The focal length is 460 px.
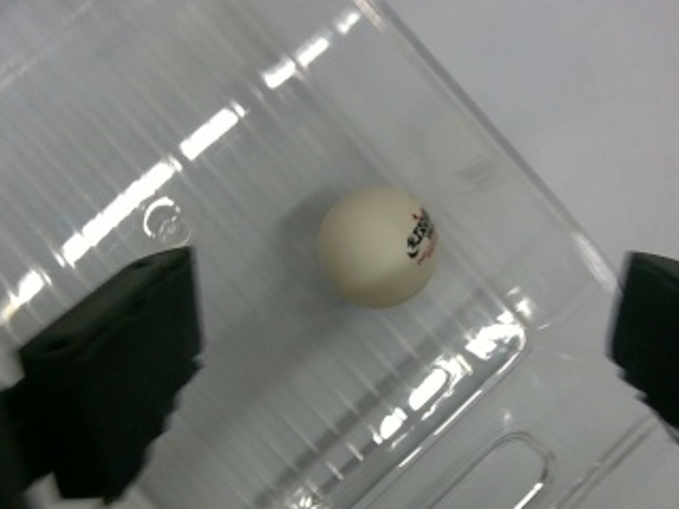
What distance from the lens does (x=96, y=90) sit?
0.175 m

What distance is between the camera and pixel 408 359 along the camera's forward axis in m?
0.180

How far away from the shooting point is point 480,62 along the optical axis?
0.601 feet

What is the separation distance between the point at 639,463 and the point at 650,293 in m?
0.151

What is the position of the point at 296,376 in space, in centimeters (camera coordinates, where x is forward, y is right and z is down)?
(17.7, -1.6, 4.7)

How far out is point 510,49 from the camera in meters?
0.184

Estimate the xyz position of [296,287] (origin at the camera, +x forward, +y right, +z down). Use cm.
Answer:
(17.8, -1.6, 1.3)

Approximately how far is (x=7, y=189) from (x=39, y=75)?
4.4cm

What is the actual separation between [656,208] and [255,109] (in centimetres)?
17.0

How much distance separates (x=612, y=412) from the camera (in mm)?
184

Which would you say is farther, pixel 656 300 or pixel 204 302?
pixel 204 302

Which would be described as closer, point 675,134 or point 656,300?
point 656,300

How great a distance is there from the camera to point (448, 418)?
18.0cm

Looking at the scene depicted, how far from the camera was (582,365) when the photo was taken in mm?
183

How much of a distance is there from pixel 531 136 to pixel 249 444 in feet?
0.540

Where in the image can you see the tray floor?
(128, 128)

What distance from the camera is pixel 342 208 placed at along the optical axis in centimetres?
15.4
